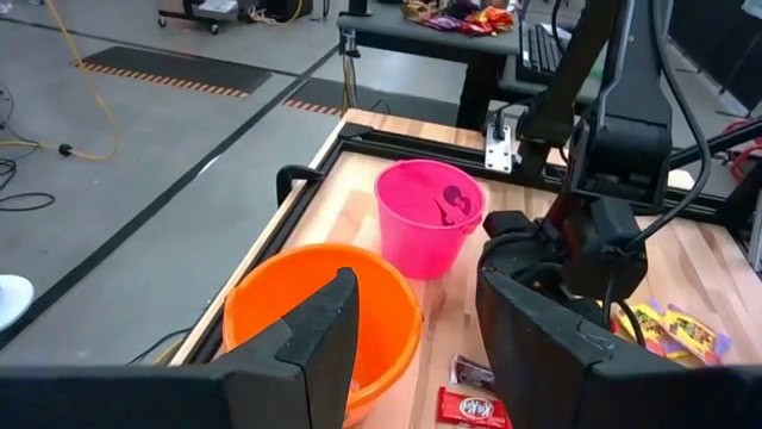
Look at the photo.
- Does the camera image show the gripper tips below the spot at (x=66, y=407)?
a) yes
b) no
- b
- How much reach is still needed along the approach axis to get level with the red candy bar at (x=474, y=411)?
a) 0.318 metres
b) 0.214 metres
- b
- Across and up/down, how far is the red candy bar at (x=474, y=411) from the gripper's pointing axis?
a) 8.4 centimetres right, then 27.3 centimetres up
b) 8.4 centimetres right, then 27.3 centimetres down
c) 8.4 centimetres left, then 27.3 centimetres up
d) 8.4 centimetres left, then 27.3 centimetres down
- b
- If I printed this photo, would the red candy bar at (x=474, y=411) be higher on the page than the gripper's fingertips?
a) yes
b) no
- b
